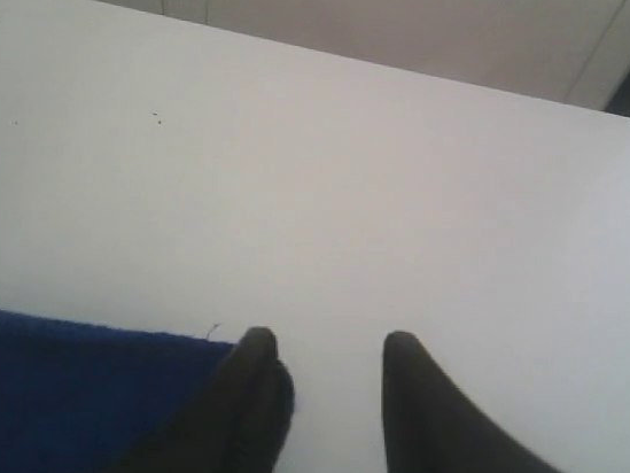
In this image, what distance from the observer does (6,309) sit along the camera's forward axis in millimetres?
205

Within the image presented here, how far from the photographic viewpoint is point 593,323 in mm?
238

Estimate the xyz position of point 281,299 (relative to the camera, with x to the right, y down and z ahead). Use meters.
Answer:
(-0.013, 0.025, 0.223)

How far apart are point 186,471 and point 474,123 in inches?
11.13

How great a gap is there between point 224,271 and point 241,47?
16.0cm

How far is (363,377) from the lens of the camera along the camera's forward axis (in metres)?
0.207

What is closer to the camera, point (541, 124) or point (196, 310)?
point (196, 310)

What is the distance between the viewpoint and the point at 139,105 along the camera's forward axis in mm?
285

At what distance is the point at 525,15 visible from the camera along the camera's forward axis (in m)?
0.724

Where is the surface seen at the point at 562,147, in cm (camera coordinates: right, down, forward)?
(13.8, -4.9, 31.2)

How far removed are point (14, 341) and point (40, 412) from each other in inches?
1.14

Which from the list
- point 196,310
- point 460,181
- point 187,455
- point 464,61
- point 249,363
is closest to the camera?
point 187,455

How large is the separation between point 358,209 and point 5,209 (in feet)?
0.482

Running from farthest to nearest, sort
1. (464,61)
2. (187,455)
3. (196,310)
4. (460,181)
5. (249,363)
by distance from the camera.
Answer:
(464,61)
(460,181)
(196,310)
(249,363)
(187,455)

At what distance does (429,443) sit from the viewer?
0.256ft

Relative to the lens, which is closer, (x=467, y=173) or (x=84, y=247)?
(x=84, y=247)

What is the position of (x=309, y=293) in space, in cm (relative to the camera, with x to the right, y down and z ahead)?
(-0.2, 2.3, 22.7)

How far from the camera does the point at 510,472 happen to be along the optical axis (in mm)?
70

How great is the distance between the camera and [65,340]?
200 millimetres

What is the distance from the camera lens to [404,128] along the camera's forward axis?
30.3 centimetres

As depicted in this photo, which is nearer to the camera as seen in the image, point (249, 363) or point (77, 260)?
point (249, 363)

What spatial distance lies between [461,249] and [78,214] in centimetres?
16.5

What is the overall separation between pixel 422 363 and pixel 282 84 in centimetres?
24.0
